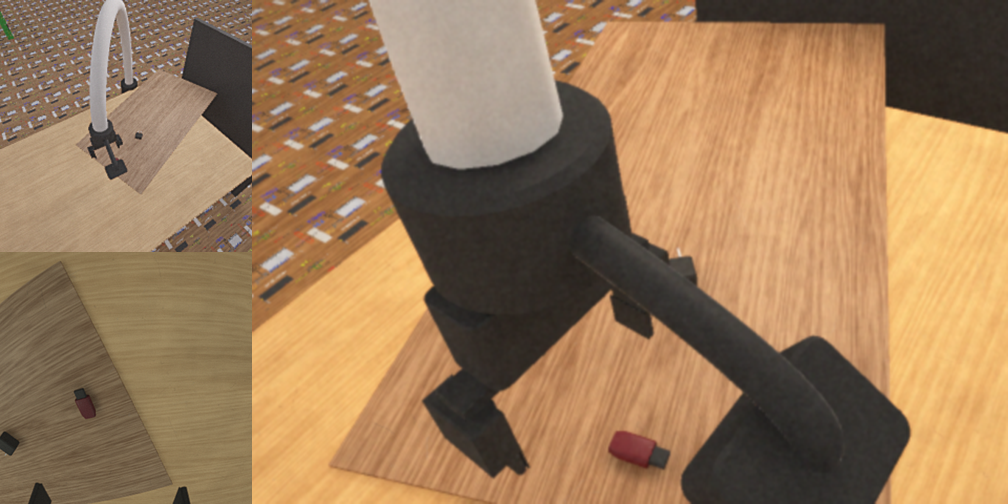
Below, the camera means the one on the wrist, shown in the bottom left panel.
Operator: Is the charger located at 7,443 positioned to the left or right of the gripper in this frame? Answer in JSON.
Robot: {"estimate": "left"}
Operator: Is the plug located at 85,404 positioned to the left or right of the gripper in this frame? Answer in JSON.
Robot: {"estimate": "left"}
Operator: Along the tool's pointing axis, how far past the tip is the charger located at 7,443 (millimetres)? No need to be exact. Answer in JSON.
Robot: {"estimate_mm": 110}
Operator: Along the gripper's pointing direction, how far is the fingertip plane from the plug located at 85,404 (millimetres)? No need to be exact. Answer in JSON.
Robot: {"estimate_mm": 119}
